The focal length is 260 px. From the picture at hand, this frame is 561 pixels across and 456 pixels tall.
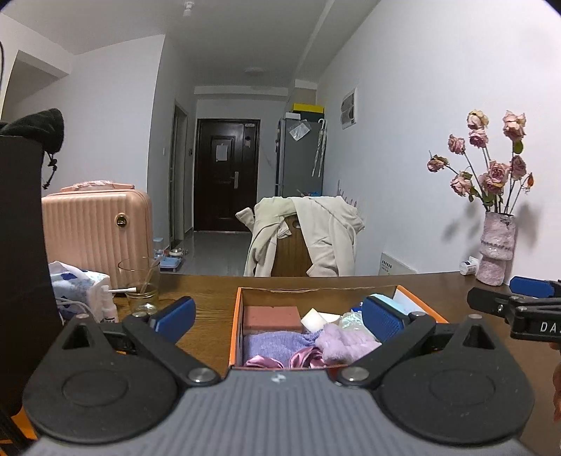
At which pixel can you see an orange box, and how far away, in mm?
(235, 325), 332 mm

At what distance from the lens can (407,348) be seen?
0.070 meters

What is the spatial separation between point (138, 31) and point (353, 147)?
2653 millimetres

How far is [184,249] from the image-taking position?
356.1 cm

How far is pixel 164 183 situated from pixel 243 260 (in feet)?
4.636

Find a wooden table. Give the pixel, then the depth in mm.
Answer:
[210,291], 602 mm

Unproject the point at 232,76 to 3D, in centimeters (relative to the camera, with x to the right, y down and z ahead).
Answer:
(-75.2, -250.4, 358.1)

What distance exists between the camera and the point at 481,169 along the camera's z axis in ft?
2.560

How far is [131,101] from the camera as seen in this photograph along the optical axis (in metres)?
2.219

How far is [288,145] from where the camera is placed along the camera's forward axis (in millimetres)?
2982

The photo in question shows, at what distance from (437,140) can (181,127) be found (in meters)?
3.732

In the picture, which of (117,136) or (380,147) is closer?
(380,147)

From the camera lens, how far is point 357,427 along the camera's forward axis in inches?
1.60

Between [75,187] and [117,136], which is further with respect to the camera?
[117,136]

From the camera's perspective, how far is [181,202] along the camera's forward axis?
396.5 cm

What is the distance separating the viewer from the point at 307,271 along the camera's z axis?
1235 millimetres

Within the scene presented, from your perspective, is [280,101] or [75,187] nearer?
[75,187]

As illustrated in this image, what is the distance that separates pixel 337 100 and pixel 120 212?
266.2 cm

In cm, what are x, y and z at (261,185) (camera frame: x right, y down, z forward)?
(-33.1, -88.7, 470.2)
